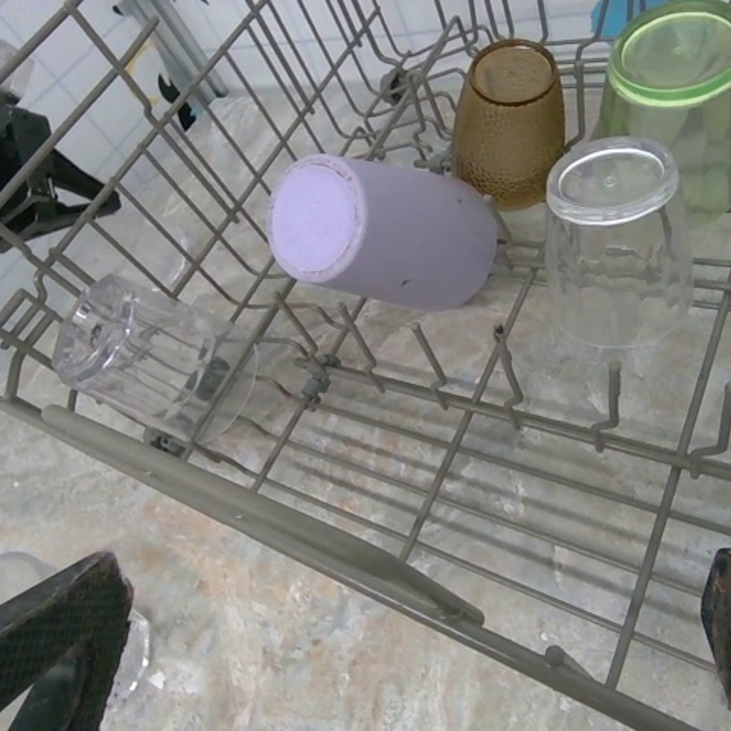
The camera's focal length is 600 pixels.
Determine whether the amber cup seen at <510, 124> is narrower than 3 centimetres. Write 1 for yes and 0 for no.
0
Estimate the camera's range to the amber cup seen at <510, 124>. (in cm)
33 centimetres
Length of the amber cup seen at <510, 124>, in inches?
4 inches
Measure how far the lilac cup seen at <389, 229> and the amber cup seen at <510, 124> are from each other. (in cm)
11 centimetres
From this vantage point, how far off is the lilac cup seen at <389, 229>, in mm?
284 millimetres
